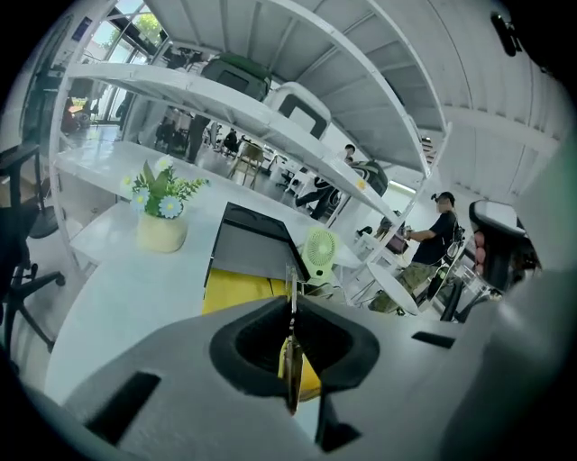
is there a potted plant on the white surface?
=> yes, there's a small pot with flowers and green leaves on it.
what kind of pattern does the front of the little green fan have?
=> it has a round grille with thin slats.
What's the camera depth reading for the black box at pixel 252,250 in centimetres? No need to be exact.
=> 30
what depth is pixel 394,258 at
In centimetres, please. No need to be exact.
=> 121
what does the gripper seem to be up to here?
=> reaching over a white table, maybe to handle something
